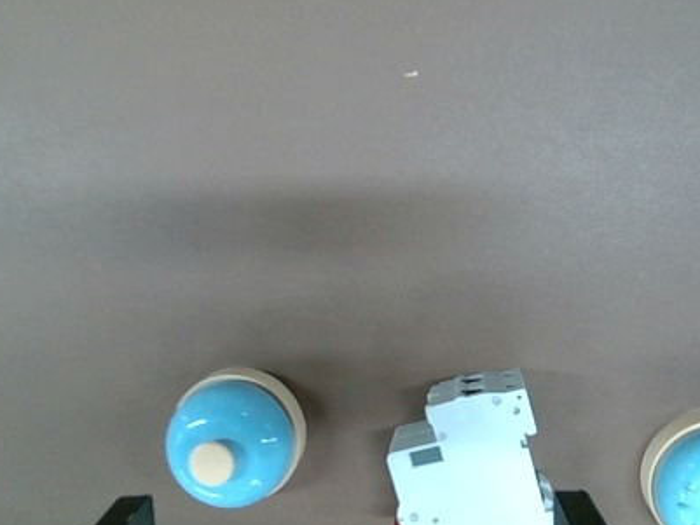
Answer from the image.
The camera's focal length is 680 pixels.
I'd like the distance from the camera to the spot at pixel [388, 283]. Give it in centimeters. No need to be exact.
32 cm
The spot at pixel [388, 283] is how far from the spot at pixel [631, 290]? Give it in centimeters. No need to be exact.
11 cm
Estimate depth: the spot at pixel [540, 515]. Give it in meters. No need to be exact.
0.29 m
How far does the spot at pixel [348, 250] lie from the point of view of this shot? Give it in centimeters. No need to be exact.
32 cm
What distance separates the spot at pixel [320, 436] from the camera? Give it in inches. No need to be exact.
13 in
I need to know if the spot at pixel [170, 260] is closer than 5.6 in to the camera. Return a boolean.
false
